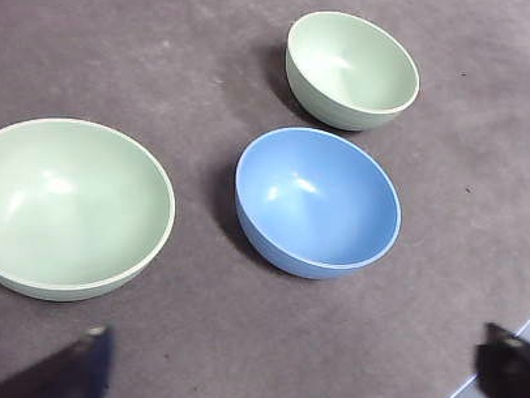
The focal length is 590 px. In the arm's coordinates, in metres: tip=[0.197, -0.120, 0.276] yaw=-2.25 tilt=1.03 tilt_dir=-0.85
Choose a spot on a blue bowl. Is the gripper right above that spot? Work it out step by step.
Blue bowl: at (319, 212)
Going straight down, the gripper lands: below the image
Gap right in the image ~ 0.096 m
Gap up in the image ~ 0.264 m
Image right, in the arm's axes = (cos(yaw), sin(yaw)) = (cos(-2.25), sin(-2.25)) = (-0.628, -0.778)
Image up, in the arm's axes = (-sin(yaw), cos(yaw)) = (0.778, -0.628)
Move = gap right * image right + gap up * image up = 0.096 * (-0.628, -0.778) + 0.264 * (0.778, -0.628) = (0.145, -0.240) m
Target = tip + move = (0.197, -0.120) + (0.145, -0.240) = (0.342, -0.360) m
Length of the move = sqrt(0.145**2 + (-0.240)**2) = 0.280 m
Lined up (within 0.02 m)? 0.280 >= 0.02, so no
